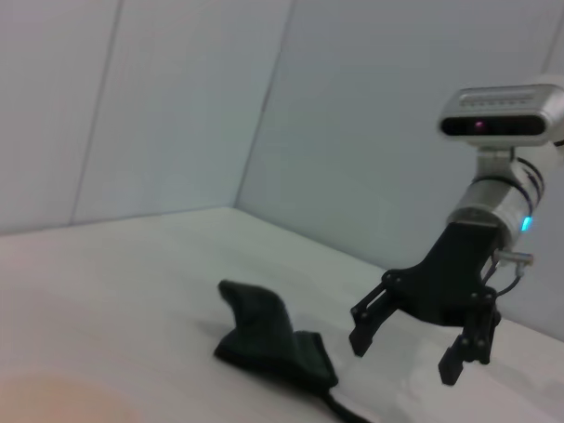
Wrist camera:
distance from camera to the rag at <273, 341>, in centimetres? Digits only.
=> 44.1
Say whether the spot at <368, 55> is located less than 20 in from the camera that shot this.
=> no
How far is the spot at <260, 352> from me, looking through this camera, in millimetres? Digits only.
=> 437
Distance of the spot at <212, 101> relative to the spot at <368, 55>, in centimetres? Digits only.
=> 25.5
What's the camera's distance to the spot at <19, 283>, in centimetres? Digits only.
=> 46.8
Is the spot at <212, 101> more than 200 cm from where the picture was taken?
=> no
